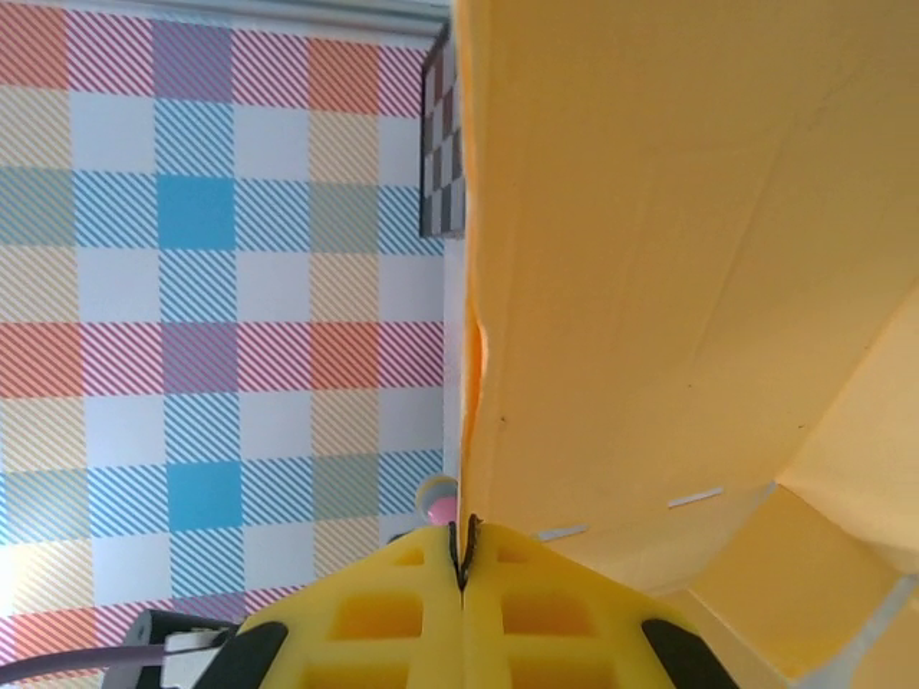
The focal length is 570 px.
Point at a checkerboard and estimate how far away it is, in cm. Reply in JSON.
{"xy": [441, 132], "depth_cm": 50.7}
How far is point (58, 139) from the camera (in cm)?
62.9
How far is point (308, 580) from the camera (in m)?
0.744
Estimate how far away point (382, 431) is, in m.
0.746
